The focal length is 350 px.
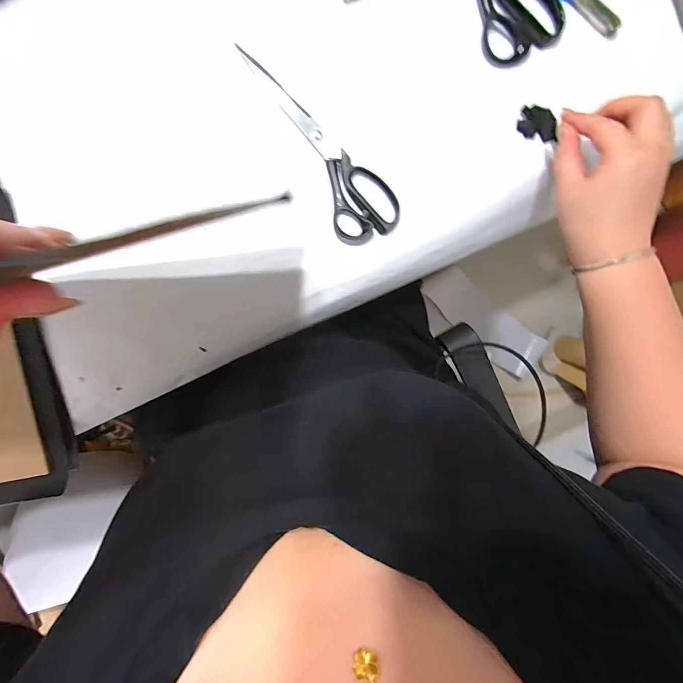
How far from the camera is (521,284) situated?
46.75 inches

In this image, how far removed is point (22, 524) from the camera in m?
0.76

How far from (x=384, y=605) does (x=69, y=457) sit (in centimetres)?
39.9

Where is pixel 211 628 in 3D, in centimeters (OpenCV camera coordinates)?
(-6.2, 13.6, 16.8)

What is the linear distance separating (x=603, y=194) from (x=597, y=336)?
0.13 metres

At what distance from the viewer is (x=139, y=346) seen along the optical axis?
15.38 inches

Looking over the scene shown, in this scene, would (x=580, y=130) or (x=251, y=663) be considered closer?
(x=251, y=663)

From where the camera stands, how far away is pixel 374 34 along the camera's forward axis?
1.184 ft

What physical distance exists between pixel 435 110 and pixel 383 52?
0.267 feet

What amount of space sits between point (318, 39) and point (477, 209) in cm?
24.7

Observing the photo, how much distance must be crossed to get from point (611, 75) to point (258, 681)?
1.862ft

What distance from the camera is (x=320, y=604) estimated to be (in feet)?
0.56

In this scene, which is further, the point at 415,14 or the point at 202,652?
the point at 415,14

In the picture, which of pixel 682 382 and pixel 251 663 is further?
pixel 682 382

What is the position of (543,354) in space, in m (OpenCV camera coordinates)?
(0.628, 0.035, 1.121)

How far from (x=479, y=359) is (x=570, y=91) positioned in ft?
1.12

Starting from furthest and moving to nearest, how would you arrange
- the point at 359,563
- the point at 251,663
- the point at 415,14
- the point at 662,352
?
the point at 415,14, the point at 662,352, the point at 359,563, the point at 251,663

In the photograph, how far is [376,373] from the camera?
288 millimetres

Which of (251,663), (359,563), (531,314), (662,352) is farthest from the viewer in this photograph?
(531,314)

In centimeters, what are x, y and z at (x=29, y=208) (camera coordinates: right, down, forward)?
(-33.6, -14.4, 35.8)

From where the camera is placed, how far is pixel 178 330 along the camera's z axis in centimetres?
39.0

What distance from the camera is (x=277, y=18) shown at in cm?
35.2

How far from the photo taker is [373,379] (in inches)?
11.14
